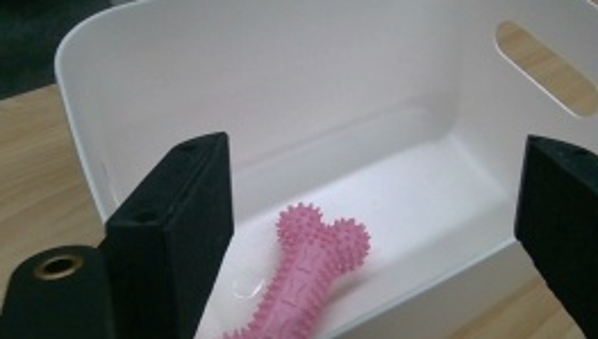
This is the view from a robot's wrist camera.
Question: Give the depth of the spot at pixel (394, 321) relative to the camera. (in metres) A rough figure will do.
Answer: 0.17

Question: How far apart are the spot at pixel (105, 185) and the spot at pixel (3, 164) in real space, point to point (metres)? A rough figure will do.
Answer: 0.18

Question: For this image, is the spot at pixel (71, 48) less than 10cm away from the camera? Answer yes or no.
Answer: No.

